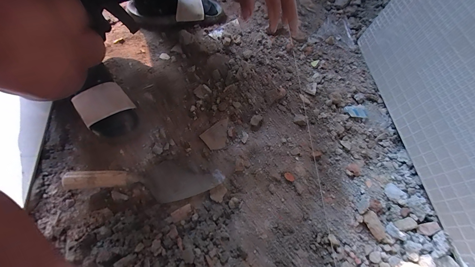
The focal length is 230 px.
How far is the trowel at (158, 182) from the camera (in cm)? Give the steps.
Edge pixels: (64, 189), (221, 172)
Real size ≈ 33.2 cm
Size in the image = √((221 − 64)² + (189 − 172)²) = 158 px
Distance from the camera = focal length × real size ÷ size in the image = 230 × 33.2 ÷ 158 = 48.3 cm
